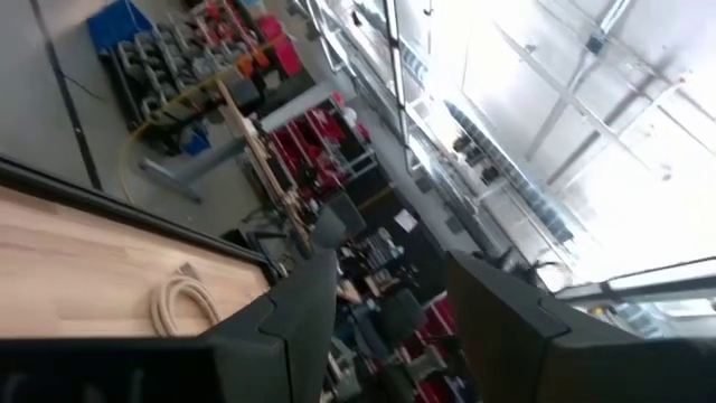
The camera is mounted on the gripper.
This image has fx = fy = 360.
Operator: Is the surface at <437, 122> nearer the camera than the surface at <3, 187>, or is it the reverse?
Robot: the surface at <3, 187>
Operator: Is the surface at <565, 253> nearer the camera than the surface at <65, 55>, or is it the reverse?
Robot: the surface at <65, 55>
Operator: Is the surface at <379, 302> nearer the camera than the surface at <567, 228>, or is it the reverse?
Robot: the surface at <567, 228>
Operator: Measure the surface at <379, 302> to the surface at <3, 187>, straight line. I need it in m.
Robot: 4.13m
